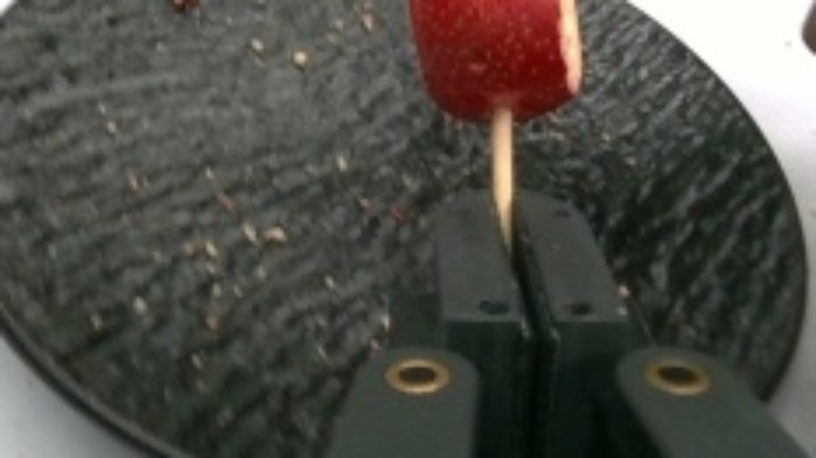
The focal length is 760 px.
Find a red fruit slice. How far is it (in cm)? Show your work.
Position in the image: (492, 12)
Edges: (411, 8), (576, 8)
Size in the image = 576 - 411 = 165 px
Real size ≈ 2.1 cm
Depth = focal length * real size / size in the image = 760 * 2.1 / 165 = 9.7 cm
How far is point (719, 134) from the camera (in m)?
0.221
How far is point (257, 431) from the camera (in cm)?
13.2
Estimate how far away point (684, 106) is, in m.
0.230
